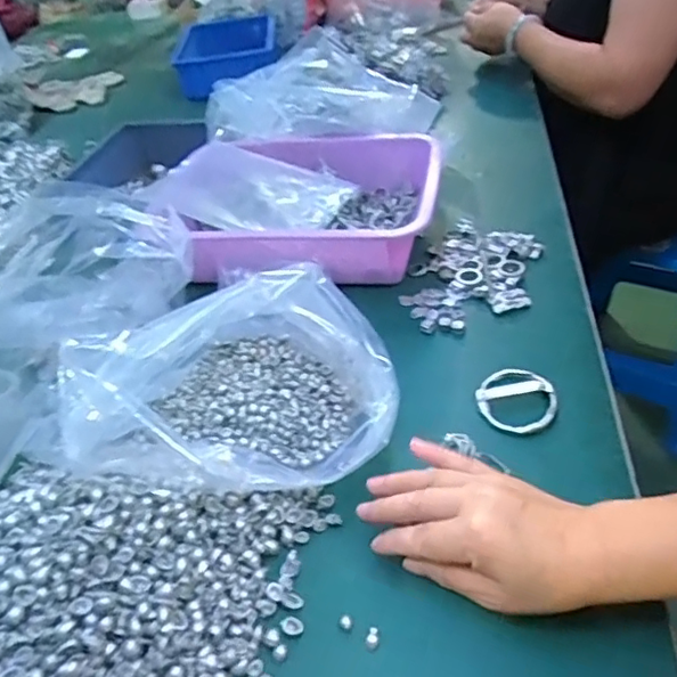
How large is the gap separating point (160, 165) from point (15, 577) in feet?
2.173

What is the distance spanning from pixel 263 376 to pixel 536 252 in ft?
1.029

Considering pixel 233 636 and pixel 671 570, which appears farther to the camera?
pixel 233 636

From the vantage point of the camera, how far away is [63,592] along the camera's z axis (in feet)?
1.226

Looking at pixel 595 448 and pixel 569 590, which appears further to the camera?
pixel 595 448

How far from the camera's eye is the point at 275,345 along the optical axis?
54.3 cm

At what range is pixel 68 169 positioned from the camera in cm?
94.1

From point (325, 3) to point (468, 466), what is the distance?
3.926 feet

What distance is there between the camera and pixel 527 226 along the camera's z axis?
682 millimetres

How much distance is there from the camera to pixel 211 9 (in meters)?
1.275

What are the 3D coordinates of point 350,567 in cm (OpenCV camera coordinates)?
(0.8, 14.9, 41.9)

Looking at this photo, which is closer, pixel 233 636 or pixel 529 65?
pixel 233 636

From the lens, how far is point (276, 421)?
485 millimetres

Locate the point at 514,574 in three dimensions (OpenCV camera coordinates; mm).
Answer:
(95, 128, 348)

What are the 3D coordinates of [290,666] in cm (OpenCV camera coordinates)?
(-2.8, 19.3, 37.8)

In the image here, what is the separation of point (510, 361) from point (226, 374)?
0.806 feet

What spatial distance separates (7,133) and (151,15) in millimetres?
692

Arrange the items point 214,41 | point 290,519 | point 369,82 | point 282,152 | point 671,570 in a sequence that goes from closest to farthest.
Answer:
point 671,570 → point 290,519 → point 282,152 → point 369,82 → point 214,41

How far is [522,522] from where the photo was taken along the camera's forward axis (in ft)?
1.165

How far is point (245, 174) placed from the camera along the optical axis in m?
0.736

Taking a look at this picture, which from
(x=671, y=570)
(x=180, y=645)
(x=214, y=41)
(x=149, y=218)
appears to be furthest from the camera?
(x=214, y=41)

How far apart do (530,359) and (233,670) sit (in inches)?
13.46

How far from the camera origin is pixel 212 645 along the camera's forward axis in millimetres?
382
